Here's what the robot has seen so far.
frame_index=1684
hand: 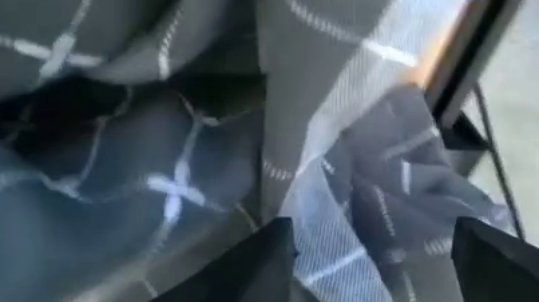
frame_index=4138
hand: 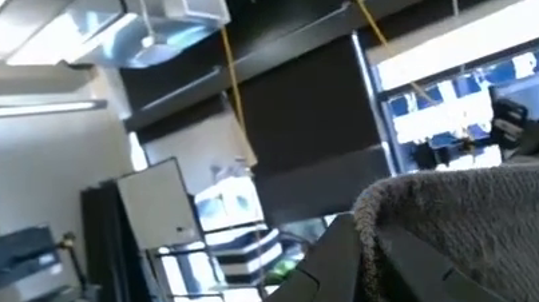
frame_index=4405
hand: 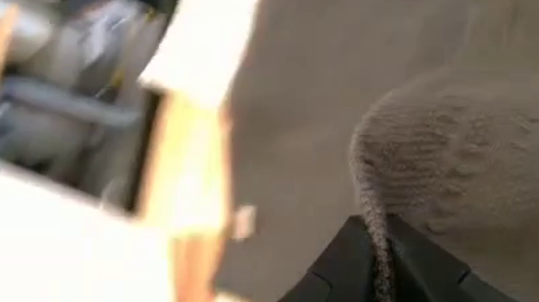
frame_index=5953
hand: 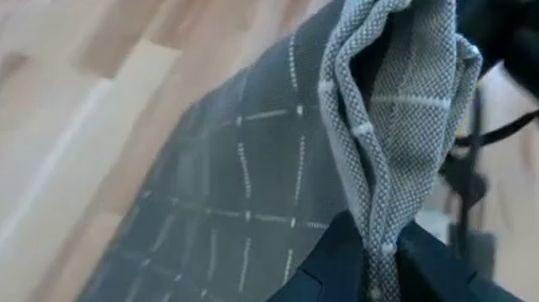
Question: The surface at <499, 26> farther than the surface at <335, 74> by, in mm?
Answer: 178 millimeters

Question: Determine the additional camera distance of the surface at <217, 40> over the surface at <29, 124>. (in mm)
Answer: 62 millimeters

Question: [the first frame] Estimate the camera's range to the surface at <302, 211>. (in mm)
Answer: 110 millimeters

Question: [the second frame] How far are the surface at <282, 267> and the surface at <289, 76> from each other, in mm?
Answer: 1334 millimeters

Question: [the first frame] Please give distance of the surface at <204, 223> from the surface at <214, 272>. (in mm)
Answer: 33 millimeters

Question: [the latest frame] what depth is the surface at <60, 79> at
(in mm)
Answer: 383 millimeters

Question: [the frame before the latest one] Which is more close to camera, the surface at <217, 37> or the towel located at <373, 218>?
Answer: The towel located at <373, 218>

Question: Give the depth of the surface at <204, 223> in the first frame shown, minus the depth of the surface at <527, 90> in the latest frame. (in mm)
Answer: -159 millimeters

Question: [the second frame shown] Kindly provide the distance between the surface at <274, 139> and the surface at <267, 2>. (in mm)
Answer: 1000 millimeters

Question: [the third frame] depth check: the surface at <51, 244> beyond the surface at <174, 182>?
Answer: No

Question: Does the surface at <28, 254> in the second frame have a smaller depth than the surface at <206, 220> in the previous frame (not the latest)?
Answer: No

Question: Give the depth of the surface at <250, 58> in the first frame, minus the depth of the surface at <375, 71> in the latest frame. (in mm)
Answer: 32 millimeters

